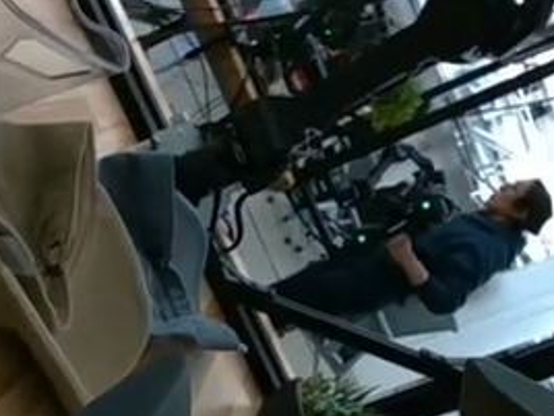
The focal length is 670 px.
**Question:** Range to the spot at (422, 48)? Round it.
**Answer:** Depth: 66 cm.

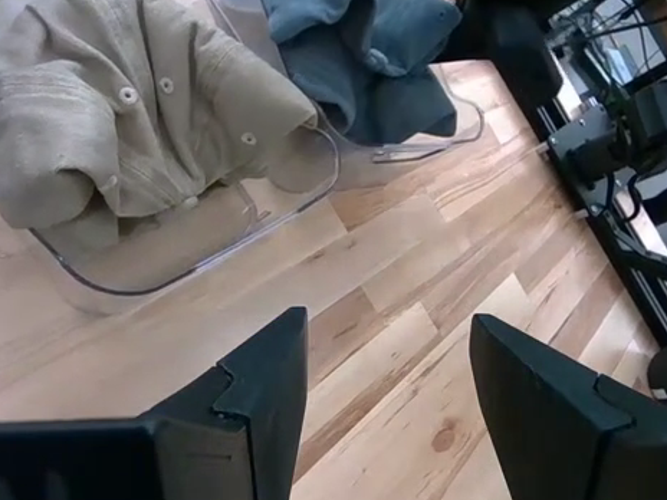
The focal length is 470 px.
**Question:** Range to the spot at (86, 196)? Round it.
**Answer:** Depth: 23 cm.

